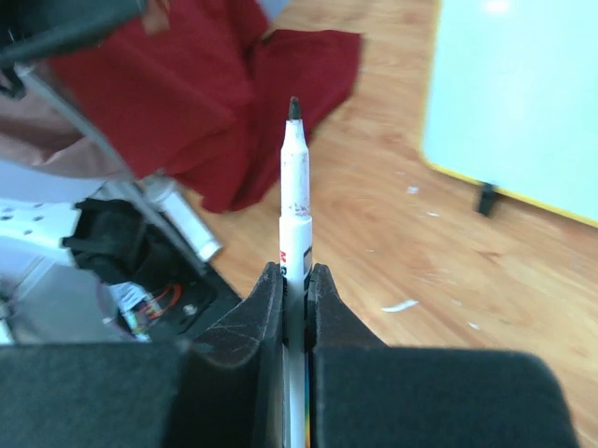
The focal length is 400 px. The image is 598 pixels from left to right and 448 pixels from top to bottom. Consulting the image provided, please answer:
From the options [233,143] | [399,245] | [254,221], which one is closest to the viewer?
[399,245]

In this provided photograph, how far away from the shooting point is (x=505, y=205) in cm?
39.2

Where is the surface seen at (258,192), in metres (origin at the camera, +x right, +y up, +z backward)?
(-0.055, 0.043, -0.553)

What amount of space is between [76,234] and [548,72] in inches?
18.82

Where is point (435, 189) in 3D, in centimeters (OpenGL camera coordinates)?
(15.2, 3.8, -43.8)

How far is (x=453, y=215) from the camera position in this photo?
41.3 centimetres

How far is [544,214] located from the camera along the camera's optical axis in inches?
14.55

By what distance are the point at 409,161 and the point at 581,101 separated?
0.196m

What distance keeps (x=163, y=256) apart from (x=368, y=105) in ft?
1.112

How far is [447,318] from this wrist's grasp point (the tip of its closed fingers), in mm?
270

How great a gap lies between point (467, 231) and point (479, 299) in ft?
0.231

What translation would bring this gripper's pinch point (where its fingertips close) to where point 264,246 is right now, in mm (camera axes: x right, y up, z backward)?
(-44, -10, -367)

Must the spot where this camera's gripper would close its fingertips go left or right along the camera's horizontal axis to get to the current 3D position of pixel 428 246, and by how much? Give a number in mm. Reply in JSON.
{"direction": "right", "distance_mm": 133}

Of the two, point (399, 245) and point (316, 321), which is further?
point (399, 245)

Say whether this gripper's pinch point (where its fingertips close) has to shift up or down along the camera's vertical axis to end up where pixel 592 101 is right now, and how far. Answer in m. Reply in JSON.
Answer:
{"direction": "up", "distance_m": 0.112}

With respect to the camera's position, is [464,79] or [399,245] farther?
[399,245]

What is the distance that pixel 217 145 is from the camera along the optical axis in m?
0.457

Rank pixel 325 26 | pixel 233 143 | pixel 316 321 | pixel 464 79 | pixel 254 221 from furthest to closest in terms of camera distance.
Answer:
pixel 325 26 > pixel 254 221 > pixel 233 143 > pixel 464 79 > pixel 316 321

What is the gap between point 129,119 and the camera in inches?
15.58

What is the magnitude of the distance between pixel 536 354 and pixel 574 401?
41mm

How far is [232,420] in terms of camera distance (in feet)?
0.175

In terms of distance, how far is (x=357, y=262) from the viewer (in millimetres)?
442

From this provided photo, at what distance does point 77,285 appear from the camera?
2.192ft

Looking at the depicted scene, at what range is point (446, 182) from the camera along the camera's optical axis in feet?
1.427

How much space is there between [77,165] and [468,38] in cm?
51.6

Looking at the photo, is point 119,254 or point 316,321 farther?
point 119,254

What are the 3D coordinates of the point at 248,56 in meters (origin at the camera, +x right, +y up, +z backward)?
(-0.086, 0.287, -0.689)
